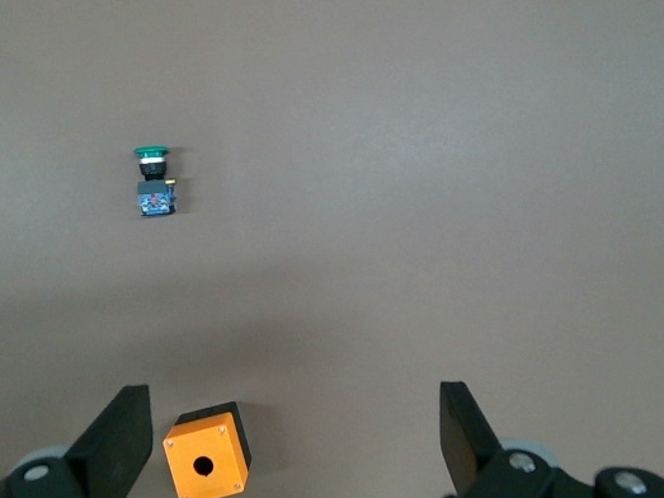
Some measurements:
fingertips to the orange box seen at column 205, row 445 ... Left 121mm, down 238mm, forward 348mm
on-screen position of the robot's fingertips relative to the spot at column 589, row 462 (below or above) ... Above
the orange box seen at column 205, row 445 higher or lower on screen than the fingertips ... Lower
